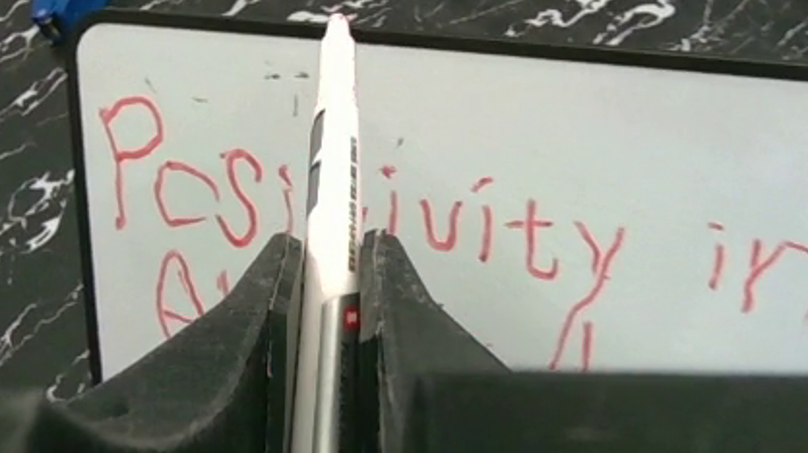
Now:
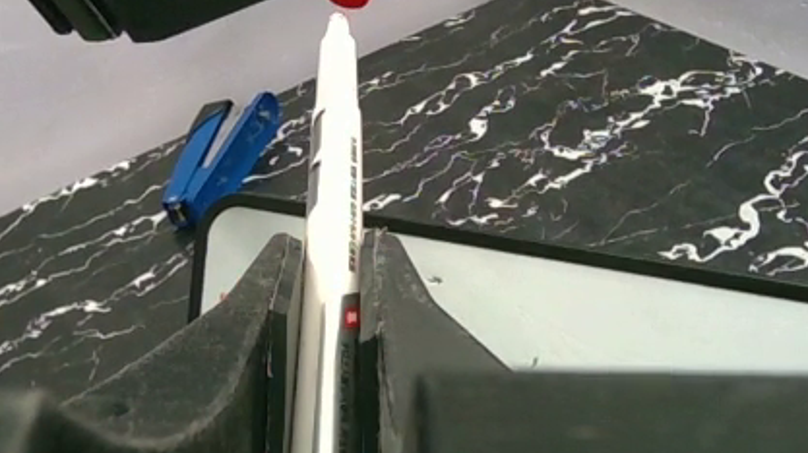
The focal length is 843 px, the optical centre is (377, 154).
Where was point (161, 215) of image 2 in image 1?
[33, 31]
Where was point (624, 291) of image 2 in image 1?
[476, 70]
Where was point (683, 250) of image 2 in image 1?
[547, 17]
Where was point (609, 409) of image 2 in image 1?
on the gripper
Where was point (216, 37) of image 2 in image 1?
out of view
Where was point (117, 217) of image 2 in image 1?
out of view
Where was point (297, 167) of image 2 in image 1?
out of view
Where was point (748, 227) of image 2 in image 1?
out of view
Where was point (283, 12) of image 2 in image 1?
out of view
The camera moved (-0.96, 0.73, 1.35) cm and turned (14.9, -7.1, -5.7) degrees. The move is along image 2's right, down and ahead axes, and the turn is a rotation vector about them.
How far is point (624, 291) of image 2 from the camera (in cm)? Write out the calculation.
In image 1: (476, 70)
Lens distortion: small
Without the rotation = (476, 70) rotated by (-14.9, 7.1, 5.7) degrees = (583, 307)
Shift in x = 583 - 624 = -41 px
Pixels from centre = 583 - 377 = 206 px
Depth = (focal length * move right - pixels from centre * move ahead) / shift = (843 * (-0.96) - 206 * 1.35) / (-41) = (-809.28 - 278.1) / (-41) = -1087.38 / (-41) = 26.5 cm
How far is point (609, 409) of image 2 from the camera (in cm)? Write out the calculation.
In image 1: it moves with the camera, so can't triangulate
Estimated depth ~ 3.4 cm
